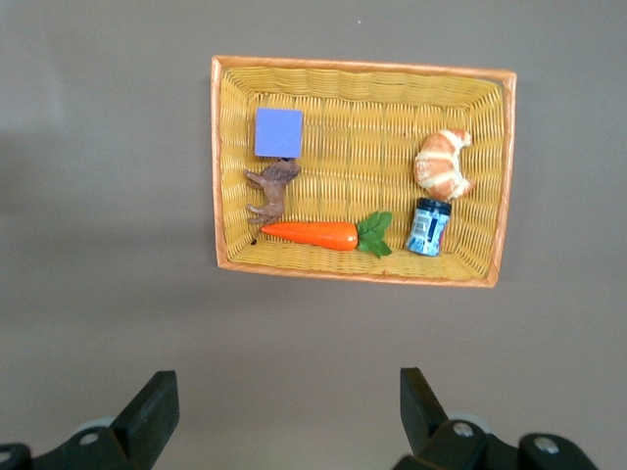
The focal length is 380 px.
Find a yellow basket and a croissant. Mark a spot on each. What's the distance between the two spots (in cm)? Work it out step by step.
Yellow basket: at (370, 113), depth ≈ 54.8 cm
Croissant: at (436, 164), depth ≈ 51.4 cm
Gap in the image plane ≈ 11.6 cm
Depth gap = 54.8 − 51.4 = 3.4 cm
Distance = √(gap in the image plane² + depth gap²) = √(11.6² + 3.4²) = 12.1 cm
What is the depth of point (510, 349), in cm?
60.1
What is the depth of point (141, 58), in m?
0.550
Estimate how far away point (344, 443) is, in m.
0.637
